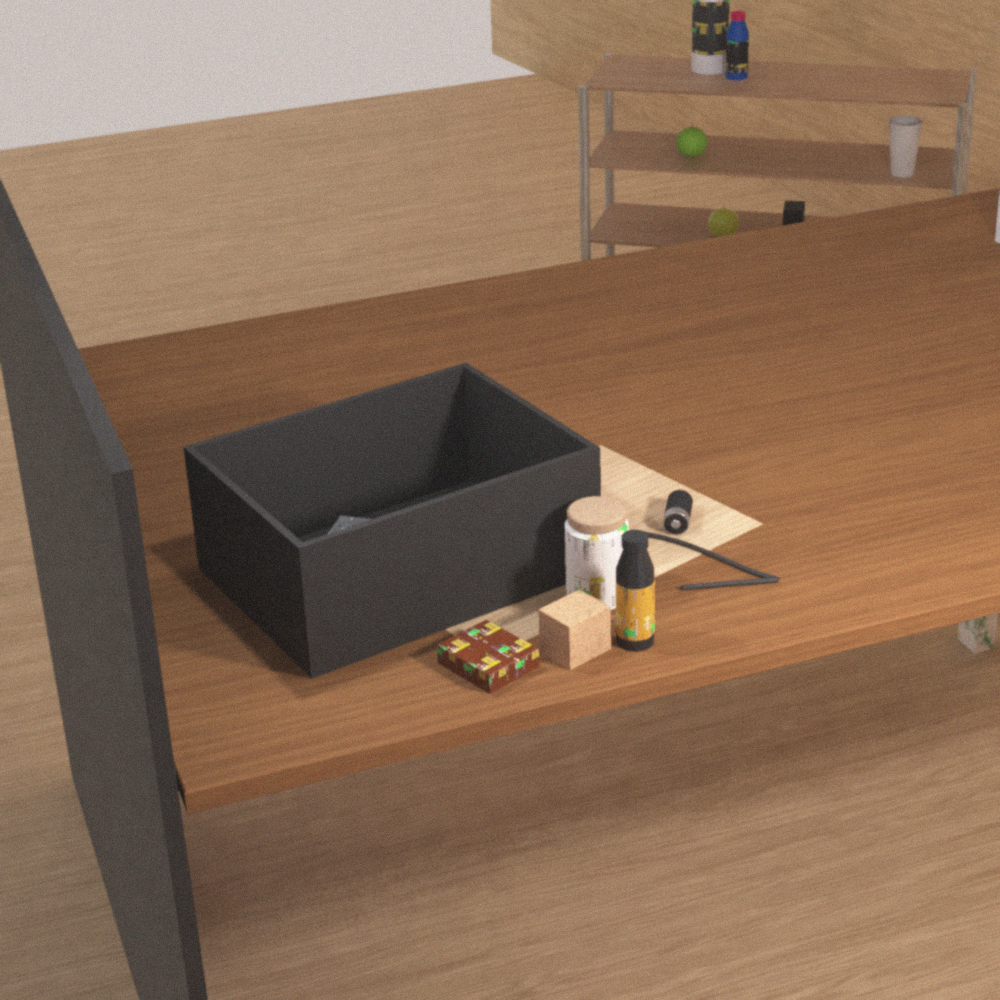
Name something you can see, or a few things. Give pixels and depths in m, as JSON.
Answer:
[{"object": "bottle", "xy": [635, 593], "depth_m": 2.174}]

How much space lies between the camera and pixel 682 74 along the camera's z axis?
13.233 ft

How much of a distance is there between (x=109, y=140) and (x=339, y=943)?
13.508 feet

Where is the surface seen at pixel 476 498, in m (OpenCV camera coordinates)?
(-0.027, -0.002, 2.213)

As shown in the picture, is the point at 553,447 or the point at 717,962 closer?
the point at 553,447

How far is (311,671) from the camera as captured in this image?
85.86 inches

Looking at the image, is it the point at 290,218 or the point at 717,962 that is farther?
the point at 290,218

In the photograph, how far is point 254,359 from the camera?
9.693 feet

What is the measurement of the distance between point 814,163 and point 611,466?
1.64m

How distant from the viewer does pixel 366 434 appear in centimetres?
245.8

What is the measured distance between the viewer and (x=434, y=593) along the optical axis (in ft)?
7.33

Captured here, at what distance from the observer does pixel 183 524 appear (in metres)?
2.51

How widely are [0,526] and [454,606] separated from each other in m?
2.17

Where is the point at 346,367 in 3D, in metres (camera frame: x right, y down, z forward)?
(-0.231, -0.199, 2.918)

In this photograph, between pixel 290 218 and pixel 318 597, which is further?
pixel 290 218

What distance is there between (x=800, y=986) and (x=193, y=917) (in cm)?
113.8

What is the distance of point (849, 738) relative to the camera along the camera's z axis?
3.40 meters

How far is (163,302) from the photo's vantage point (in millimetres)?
5240
